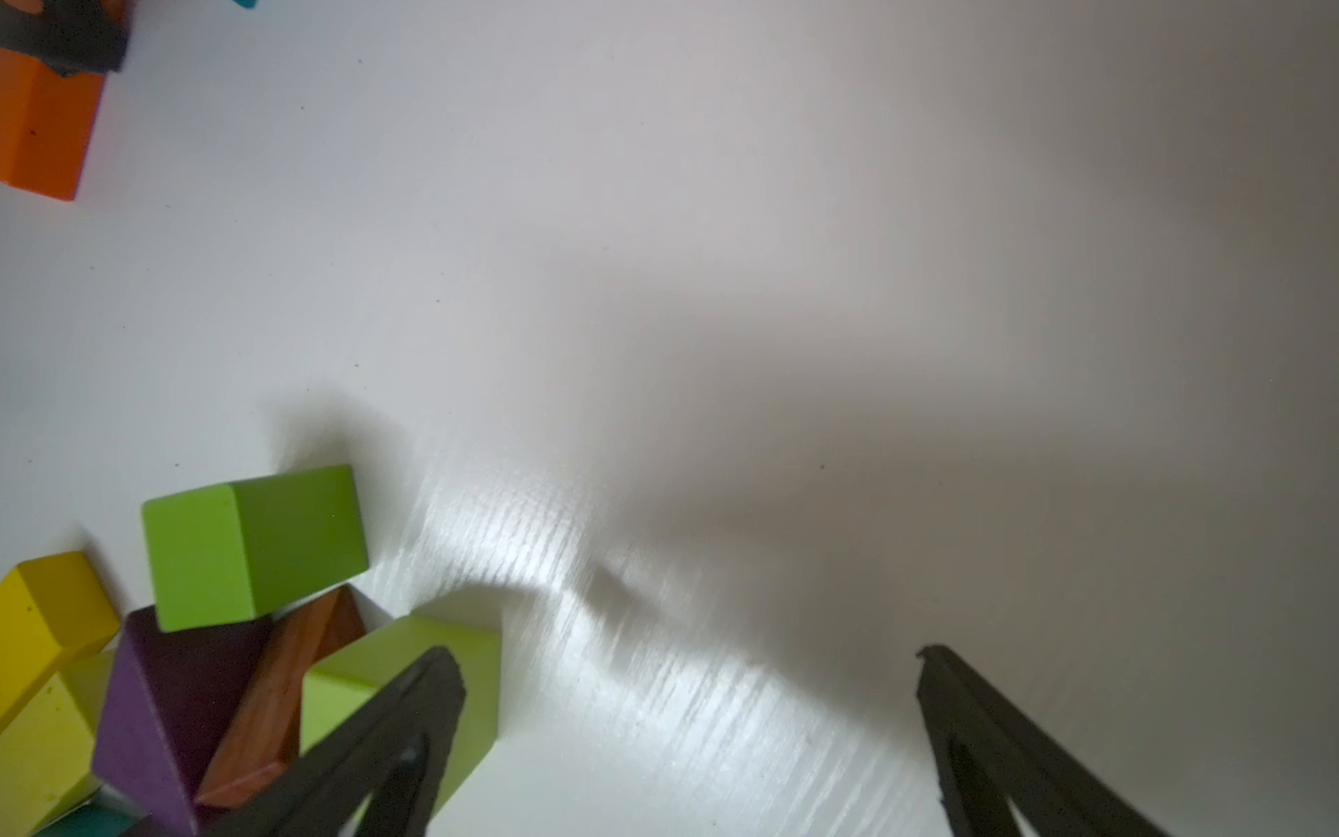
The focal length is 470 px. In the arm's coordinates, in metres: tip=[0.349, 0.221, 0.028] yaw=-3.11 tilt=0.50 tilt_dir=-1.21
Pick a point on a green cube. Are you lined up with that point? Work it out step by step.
Green cube: at (482, 688)
Going straight down, the gripper lands at: (692, 631)
Gap right in the picture ≈ -0.051 m
Gap up in the picture ≈ -0.014 m
Picture right, in the arm's axes = (cos(yaw), sin(yaw)) = (cos(-3.11), sin(-3.11)) = (-1.000, -0.032)
Picture up, in the arm's axes = (-sin(yaw), cos(yaw)) = (0.032, -1.000)
Move = gap right × picture right + gap up × picture up = -0.051 × (-1.000, -0.032) + (-0.014) × (0.032, -1.000) = (0.051, 0.016) m
Goal = tip + move = (0.349, 0.221) + (0.051, 0.016) = (0.400, 0.237) m
Distance to move = √(0.051² + 0.016²) = 0.053 m
Lined up (within 0.02 m)? 0.053 ≥ 0.02, so no
